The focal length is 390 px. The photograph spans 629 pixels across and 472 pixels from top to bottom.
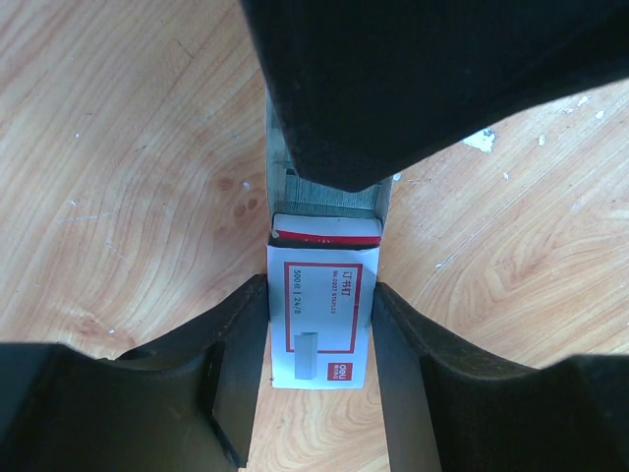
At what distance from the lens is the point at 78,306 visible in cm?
15.9

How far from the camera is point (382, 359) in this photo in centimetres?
11.7

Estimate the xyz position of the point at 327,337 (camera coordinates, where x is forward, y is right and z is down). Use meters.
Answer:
(0.147, 0.003, 0.038)

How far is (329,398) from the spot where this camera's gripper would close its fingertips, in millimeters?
66

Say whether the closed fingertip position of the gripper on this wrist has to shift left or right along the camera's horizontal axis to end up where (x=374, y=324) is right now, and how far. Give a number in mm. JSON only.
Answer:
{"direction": "right", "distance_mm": 20}

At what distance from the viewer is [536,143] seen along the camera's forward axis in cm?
12.4

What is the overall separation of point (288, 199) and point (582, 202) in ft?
0.337

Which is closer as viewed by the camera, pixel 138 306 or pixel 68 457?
pixel 68 457

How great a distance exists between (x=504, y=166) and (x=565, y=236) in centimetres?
3.8

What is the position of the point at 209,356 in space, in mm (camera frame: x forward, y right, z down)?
(76, -22, 23)

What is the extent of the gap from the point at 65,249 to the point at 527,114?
171 millimetres

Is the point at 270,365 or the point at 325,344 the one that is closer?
the point at 325,344

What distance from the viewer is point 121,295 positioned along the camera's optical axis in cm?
15.5

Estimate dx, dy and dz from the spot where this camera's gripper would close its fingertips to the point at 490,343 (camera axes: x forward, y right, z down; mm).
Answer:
(15, 74, 26)

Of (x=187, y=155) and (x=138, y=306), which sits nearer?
(x=187, y=155)

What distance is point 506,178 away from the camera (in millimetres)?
130

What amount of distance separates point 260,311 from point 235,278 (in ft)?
0.087

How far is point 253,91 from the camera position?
0.118 meters

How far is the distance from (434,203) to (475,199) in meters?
0.014

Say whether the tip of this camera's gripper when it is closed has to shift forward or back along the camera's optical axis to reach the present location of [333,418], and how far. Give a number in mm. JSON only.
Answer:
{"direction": "forward", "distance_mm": 39}

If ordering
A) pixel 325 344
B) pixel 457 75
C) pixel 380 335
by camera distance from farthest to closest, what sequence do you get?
pixel 325 344 → pixel 380 335 → pixel 457 75

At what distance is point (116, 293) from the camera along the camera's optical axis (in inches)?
6.10

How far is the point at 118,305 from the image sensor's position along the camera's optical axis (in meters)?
0.158

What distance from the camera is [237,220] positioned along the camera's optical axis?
5.46 inches

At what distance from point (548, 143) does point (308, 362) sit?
0.382 feet

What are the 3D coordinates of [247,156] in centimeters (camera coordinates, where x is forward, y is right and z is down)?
(12.8, -2.4, -2.7)

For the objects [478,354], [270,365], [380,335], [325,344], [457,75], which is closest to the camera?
[457,75]
